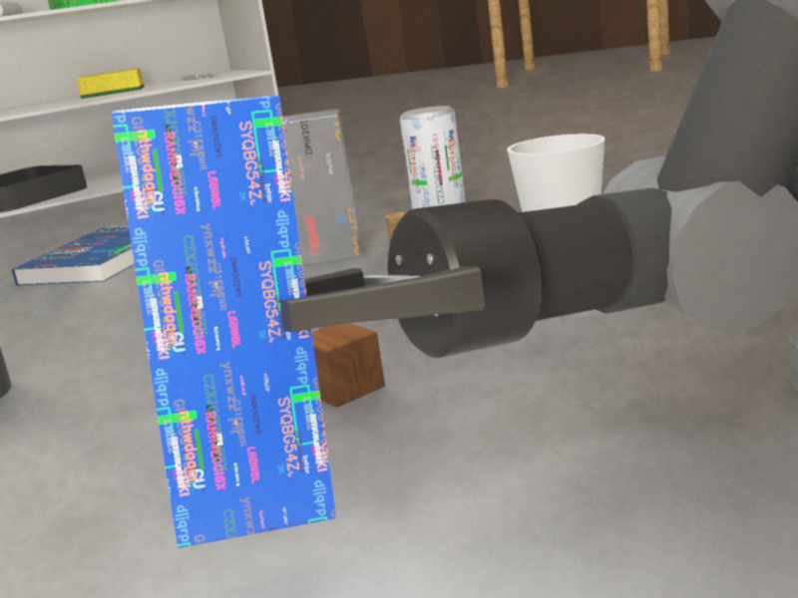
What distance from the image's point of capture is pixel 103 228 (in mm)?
1212

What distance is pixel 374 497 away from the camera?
0.501 metres

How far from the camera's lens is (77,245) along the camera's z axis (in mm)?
1134

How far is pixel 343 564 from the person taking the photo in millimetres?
445

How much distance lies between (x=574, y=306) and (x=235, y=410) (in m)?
0.192

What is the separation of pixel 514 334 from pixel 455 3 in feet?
9.117

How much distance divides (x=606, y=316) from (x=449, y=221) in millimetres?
308

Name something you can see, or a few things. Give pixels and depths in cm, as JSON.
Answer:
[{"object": "can", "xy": [432, 156], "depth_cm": 108.5}, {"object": "box", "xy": [224, 317], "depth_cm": 38.1}]

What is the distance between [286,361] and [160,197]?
0.280 feet

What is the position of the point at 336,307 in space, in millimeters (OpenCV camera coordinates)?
(-26, 4, 380)

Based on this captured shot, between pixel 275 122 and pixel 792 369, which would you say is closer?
pixel 275 122

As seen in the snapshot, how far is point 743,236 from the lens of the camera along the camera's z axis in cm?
49.3

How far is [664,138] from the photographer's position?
1371 millimetres

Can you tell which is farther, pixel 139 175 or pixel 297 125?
pixel 297 125

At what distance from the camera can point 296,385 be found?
389 mm

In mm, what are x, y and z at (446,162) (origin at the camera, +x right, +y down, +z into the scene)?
(57, -163, 1091)

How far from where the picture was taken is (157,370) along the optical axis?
37.7 centimetres

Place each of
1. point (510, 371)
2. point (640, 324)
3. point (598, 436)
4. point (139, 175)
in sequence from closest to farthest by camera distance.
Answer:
point (139, 175), point (598, 436), point (510, 371), point (640, 324)
